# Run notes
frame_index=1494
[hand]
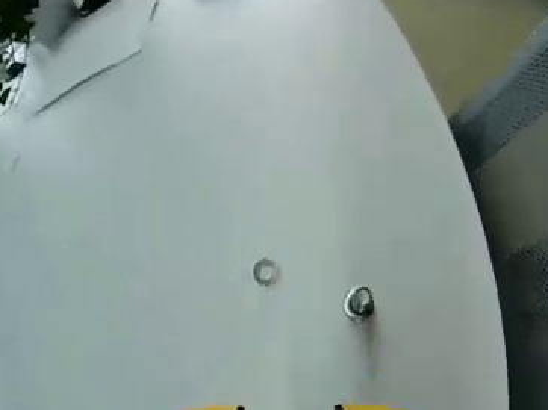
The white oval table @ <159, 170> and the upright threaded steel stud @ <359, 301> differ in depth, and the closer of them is the upright threaded steel stud.
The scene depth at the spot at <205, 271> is 0.237 m.
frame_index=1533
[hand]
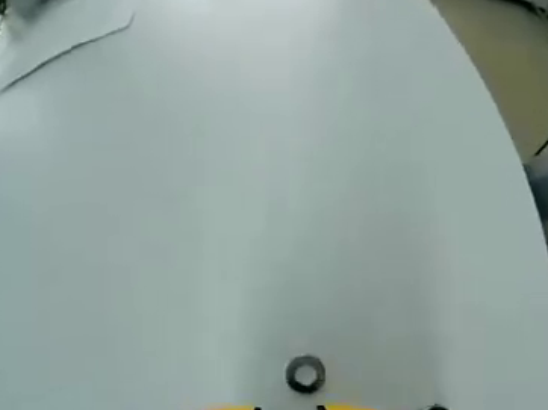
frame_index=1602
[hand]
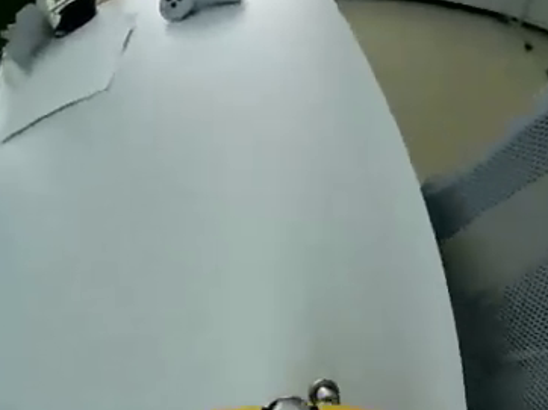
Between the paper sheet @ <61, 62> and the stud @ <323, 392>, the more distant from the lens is the paper sheet.
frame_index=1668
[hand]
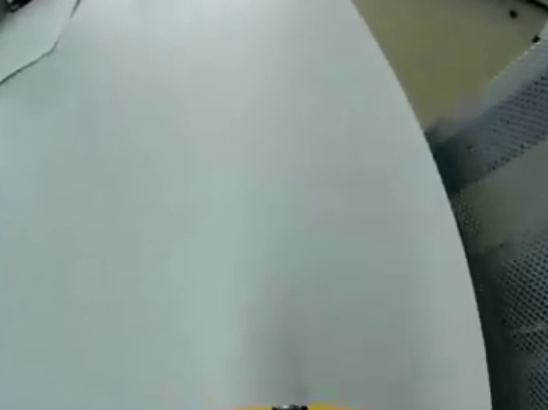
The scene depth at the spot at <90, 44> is 0.269 m.
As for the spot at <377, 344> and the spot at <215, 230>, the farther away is the spot at <215, 230>.
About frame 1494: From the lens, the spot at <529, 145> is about 0.191 m away.
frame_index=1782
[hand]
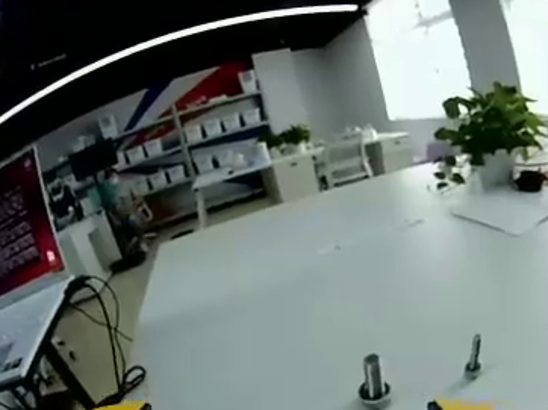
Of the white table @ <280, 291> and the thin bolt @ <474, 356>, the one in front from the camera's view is the thin bolt.
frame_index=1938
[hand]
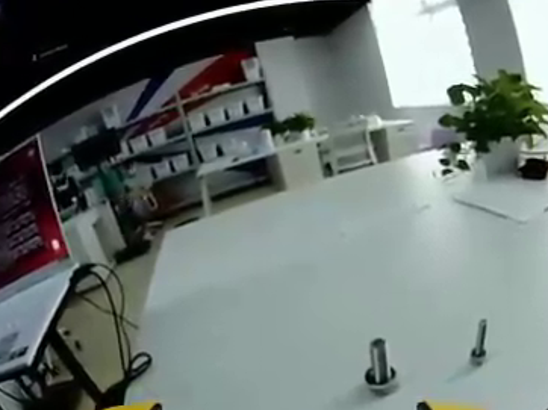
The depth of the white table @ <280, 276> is 0.641 m.
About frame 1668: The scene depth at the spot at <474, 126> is 0.173 m.
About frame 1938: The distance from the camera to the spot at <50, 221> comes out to 0.468 m.
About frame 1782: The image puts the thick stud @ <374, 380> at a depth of 0.286 m.
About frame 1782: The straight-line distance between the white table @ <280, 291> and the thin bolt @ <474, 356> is 0.407 m.
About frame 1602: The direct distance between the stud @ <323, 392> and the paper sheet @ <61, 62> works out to 0.652 m.
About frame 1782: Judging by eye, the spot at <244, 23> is 4.583 m from the camera.
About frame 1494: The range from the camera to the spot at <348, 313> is 0.198 m.
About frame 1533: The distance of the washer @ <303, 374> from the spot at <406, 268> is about 0.076 m.
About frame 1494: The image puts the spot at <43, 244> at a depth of 0.304 m.
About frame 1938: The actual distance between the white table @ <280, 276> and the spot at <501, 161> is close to 0.844 m.
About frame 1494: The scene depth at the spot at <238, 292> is 0.224 m.
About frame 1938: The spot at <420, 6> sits 2.938 m from the camera.
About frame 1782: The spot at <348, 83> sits 4.975 m from the camera.
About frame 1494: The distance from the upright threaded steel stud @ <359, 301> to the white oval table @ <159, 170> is 0.211 m.
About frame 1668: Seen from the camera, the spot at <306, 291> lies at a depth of 0.156 m.
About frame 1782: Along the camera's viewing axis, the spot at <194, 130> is 5.318 m out.
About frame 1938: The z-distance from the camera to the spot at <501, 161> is 0.874 m.
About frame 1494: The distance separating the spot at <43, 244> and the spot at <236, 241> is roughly 0.252 m.
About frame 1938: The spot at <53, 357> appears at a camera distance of 1.853 m.
